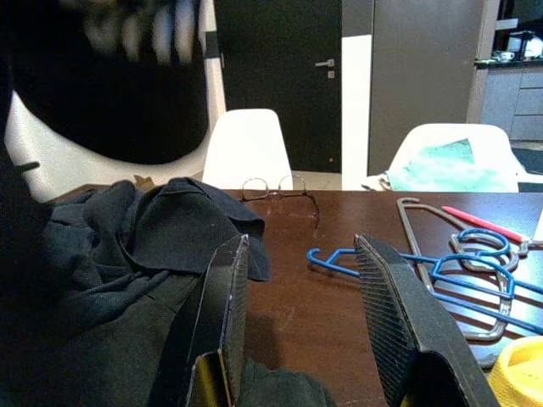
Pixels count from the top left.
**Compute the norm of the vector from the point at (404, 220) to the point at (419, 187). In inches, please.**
12.8 inches

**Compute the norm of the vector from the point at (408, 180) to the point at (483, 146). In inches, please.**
11.2 inches

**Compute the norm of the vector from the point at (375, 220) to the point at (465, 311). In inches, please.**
8.9 inches

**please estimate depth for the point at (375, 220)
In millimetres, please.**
555 millimetres

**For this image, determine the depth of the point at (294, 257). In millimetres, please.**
466 millimetres

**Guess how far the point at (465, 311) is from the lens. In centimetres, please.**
34.4 centimetres

